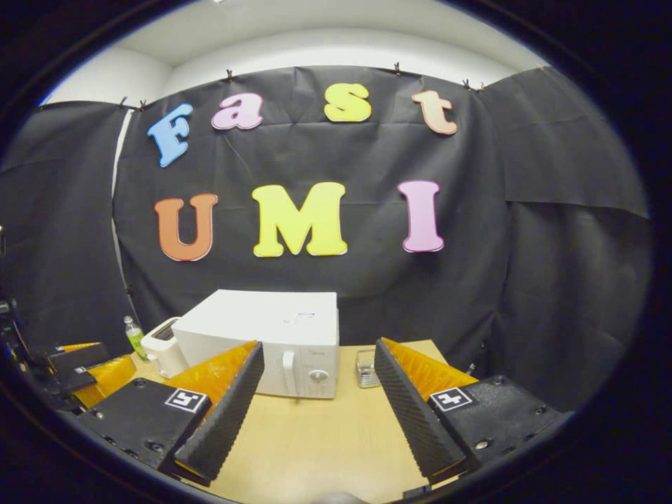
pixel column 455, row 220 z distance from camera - 30.6 inches.
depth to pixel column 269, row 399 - 17.9 inches.
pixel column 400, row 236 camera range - 31.7 inches.
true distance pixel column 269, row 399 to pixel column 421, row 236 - 31.2 inches.
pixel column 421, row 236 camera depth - 31.4 inches.
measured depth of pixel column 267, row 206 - 30.5 inches.
